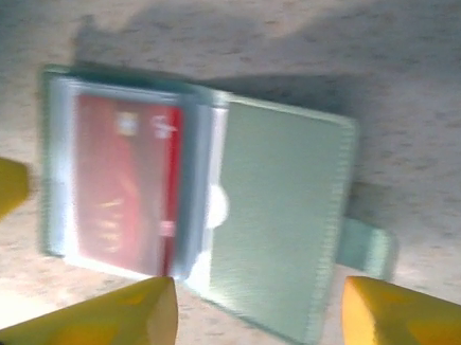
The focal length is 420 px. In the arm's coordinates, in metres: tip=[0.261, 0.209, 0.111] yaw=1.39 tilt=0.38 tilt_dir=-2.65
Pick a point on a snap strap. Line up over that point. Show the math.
Snap strap: pixel (368, 247)
Spot straight below the gripper: (307, 193)
Error right in the image ≈ 0.026 m
Error up in the image ≈ -0.027 m
Image right, in the arm's axes = (cos(yaw), sin(yaw)) = (cos(1.39), sin(1.39)) = (0.180, 0.984)
Image up, in the arm's axes = (-sin(yaw), cos(yaw)) = (-0.984, 0.180)
Move = error right · image right + error up · image up = 0.026 · (0.180, 0.984) + (-0.027) · (-0.984, 0.180) = (0.031, 0.021) m
Target = tip + move = (0.261, 0.209) + (0.031, 0.021) = (0.292, 0.230) m
Distance to move = √(0.031² + 0.021²) = 0.037 m
Lined up to begin with (within 0.02 m)? 0.037 ≥ 0.02, so no
